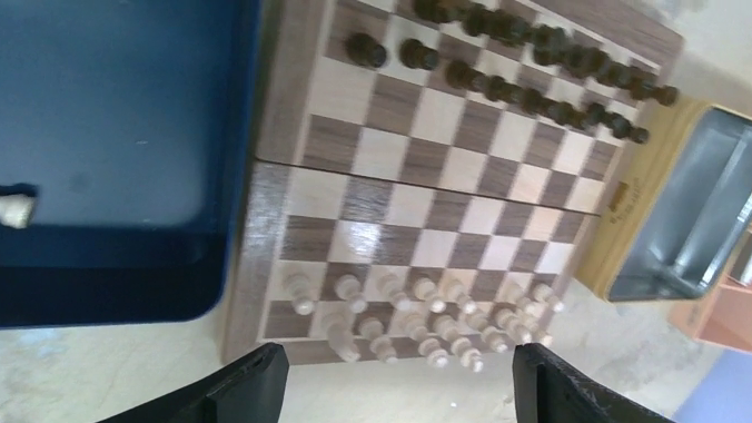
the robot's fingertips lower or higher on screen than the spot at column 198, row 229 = Lower.
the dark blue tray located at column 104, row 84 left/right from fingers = 0.146 m left.
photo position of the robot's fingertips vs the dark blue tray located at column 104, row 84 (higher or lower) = Lower.
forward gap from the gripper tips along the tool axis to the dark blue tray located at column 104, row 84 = 0.134 m.
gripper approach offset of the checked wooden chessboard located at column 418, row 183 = 0.166 m.
